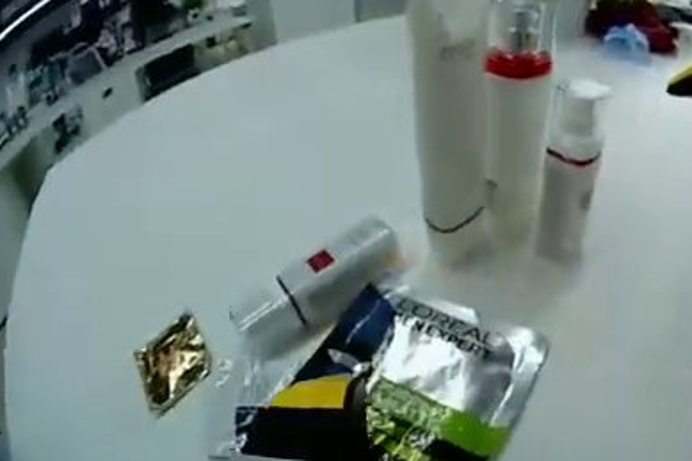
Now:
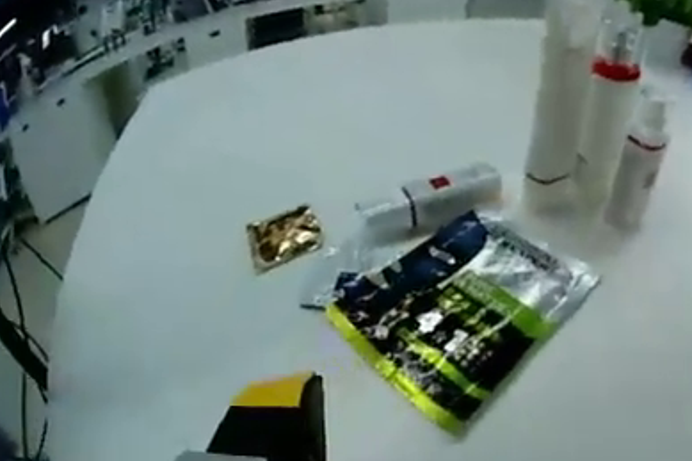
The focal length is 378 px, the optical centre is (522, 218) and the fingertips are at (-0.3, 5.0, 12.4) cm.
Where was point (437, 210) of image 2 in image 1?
[326, 297]
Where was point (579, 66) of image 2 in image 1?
[468, 68]
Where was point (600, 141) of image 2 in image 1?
[511, 157]
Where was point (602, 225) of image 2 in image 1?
[532, 259]
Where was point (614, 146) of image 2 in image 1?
[531, 160]
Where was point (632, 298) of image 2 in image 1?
[592, 360]
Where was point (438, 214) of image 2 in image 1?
[329, 302]
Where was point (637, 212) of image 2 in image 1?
[575, 239]
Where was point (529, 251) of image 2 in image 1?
[451, 330]
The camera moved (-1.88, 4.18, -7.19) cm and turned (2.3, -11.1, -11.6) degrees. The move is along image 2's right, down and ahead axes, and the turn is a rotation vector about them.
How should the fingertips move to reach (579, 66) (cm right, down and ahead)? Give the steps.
In image 1: (468, 68)
Lens distortion: too large to triangulate
Depth by eye ~ 25.8 cm
Right of the camera ~ 4.1 cm
Down from the camera ~ -11.1 cm
Offset = (right, down, depth) - fingertips = (4.1, -11.1, 25.8) - (-0.3, 5.0, 12.4) = (4.4, -16.1, 13.4) cm
Would closing now pinch that exact spot? no
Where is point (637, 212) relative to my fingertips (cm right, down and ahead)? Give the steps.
In image 1: (575, 239)
Lens distortion: small
Without the rotation = (575, 239) rotated by (-2.3, 11.1, 11.6) degrees = (645, 274)
Parallax in y = 274 - 212 = 62 px
Pixels from centre = 274 - 218 = 56 px
Depth = (focal length * move down - pixels from centre * move ahead) / parallax = (378 * 4.18 - 56 * (-7.19)) / 62 = (1580.04 - (-402.64)) / 62 = 1982.68 / 62 = 32.0 cm
Right of the camera ~ 10.1 cm
Down from the camera ~ -0.5 cm
Offset = (right, down, depth) - fingertips = (10.1, -0.5, 32.0) - (-0.3, 5.0, 12.4) = (10.4, -5.5, 19.6) cm
Would closing now pinch that exact spot? no
